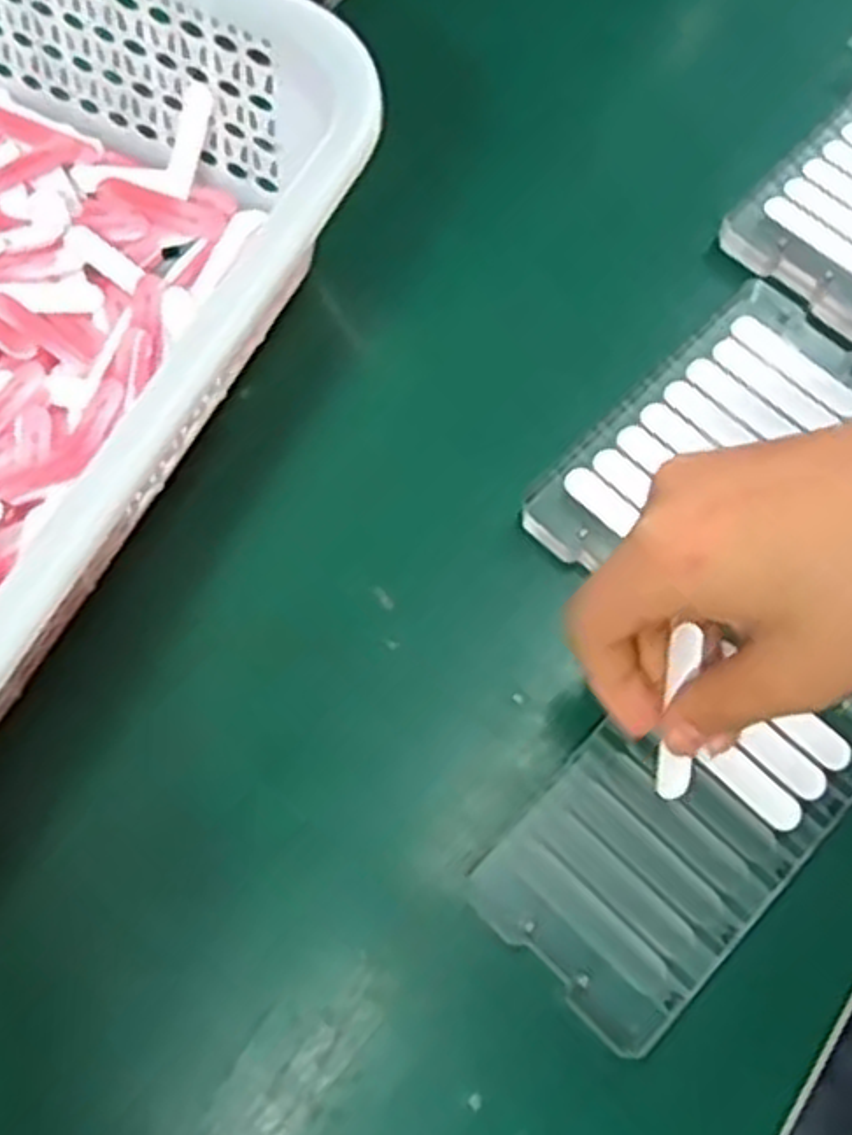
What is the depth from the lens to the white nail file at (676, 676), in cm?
32.7
